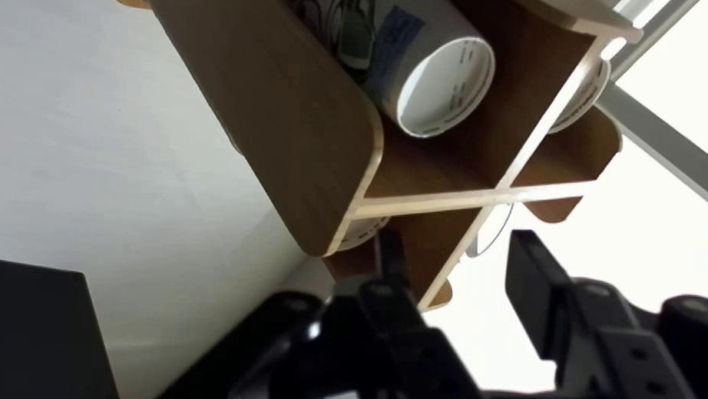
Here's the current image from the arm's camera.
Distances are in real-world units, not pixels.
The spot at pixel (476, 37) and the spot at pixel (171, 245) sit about 29.3 inches from each other.
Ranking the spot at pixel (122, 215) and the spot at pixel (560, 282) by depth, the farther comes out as the spot at pixel (122, 215).
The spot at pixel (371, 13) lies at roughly 11.3 inches from the camera.
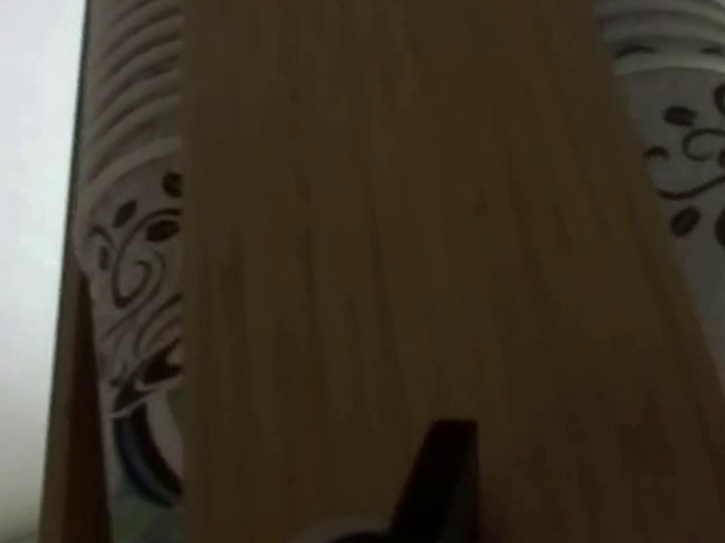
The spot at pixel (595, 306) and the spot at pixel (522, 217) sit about 0.9 inches from each other.
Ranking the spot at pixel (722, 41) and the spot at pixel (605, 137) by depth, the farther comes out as the spot at pixel (722, 41).
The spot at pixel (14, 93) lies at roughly 24.9 inches from the camera.
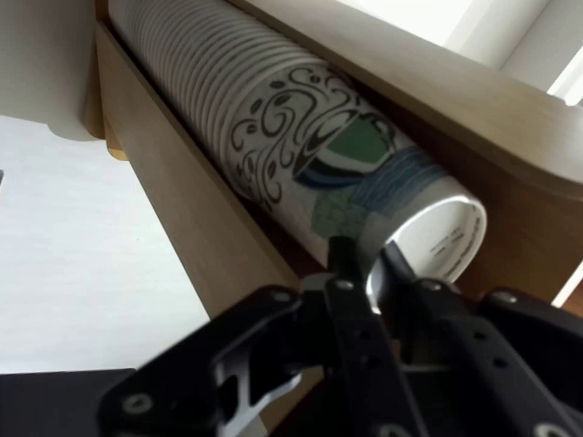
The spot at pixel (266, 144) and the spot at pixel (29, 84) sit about 14.7 inches from each other.
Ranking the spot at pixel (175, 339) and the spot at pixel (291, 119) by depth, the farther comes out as the spot at pixel (175, 339).
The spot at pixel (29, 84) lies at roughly 17.7 inches from the camera.
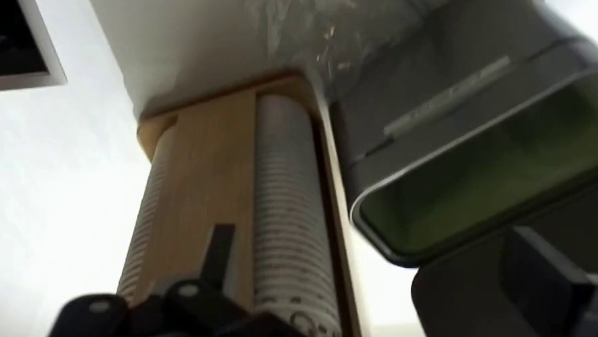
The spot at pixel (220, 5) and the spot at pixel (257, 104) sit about 4.4 inches from each other.
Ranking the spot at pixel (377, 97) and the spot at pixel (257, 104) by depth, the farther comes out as the spot at pixel (257, 104).
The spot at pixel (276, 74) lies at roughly 22.4 inches from the camera.
